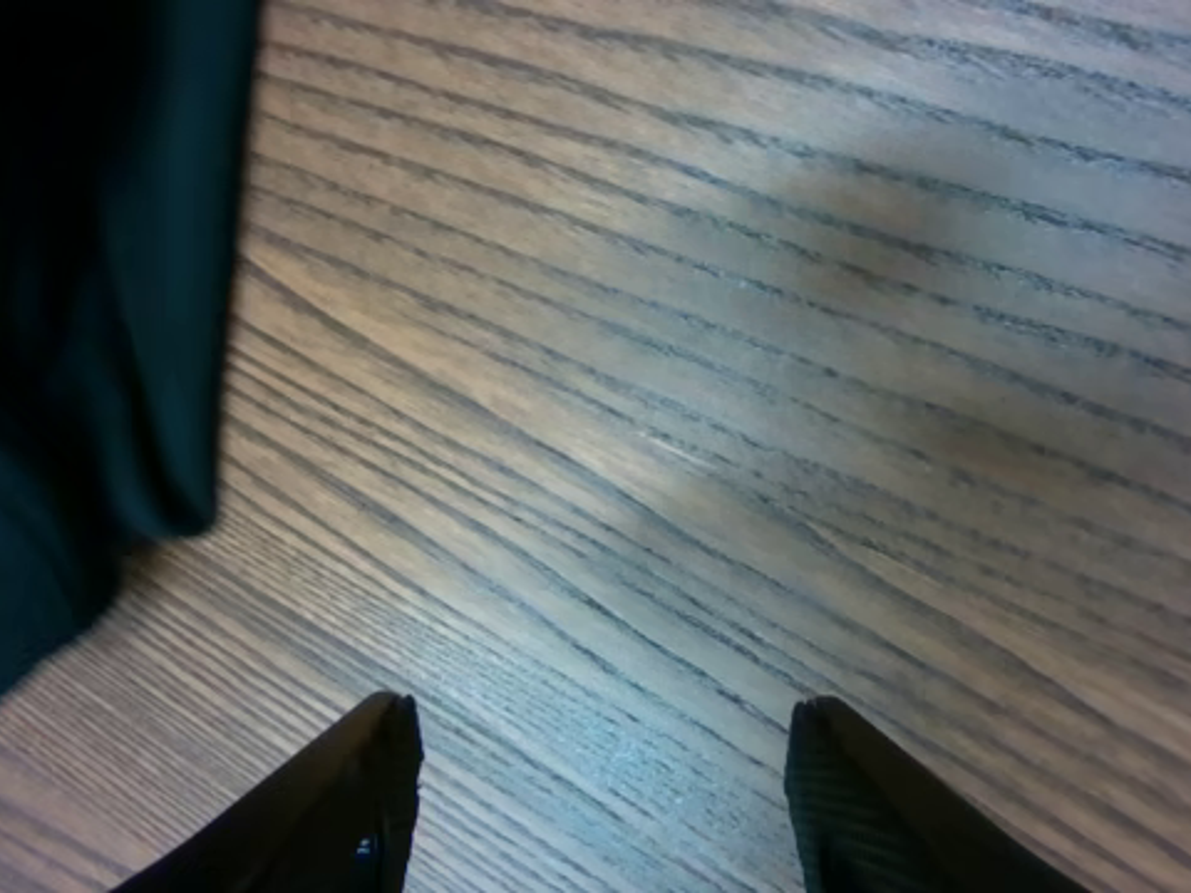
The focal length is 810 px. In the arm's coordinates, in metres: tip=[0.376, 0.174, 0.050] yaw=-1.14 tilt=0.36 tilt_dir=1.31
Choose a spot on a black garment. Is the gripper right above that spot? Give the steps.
Black garment: at (31, 122)
Going straight down, the gripper lands at: (688, 572)
Error right in the picture ≈ -0.141 m
Error up in the picture ≈ 0.086 m
Picture right, in the arm's axes = (cos(yaw), sin(yaw)) = (cos(-1.14), sin(-1.14)) = (0.418, -0.909)
Picture up, in the arm's axes = (-sin(yaw), cos(yaw)) = (0.909, 0.418)
Move = error right · picture right + error up · picture up = -0.141 · (0.418, -0.909) + 0.086 · (0.909, 0.418) = (0.019, 0.164) m
Goal = tip + move = (0.376, 0.174) + (0.019, 0.164) = (0.395, 0.338) m
Length of the move = √(0.019² + 0.164²) = 0.165 m
Lined up (within 0.02 m)? 0.165 ≥ 0.02, so no
